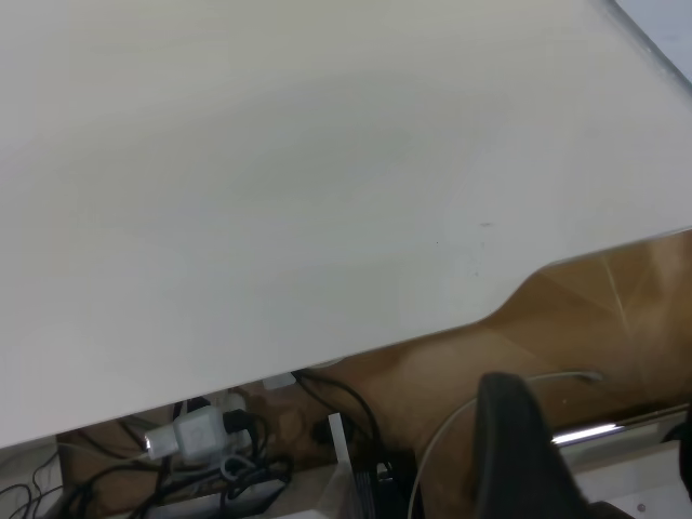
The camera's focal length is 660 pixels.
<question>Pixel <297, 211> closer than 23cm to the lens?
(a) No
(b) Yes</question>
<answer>(a)</answer>
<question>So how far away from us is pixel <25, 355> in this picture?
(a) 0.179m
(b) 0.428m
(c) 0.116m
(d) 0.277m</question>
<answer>(b)</answer>
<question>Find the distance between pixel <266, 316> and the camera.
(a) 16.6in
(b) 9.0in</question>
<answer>(a)</answer>
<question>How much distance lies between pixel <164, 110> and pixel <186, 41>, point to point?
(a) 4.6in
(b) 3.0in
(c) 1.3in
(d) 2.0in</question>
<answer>(d)</answer>
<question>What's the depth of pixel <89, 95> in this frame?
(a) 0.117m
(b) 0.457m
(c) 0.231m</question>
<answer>(b)</answer>
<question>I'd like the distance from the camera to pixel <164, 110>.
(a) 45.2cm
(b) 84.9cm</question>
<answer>(a)</answer>
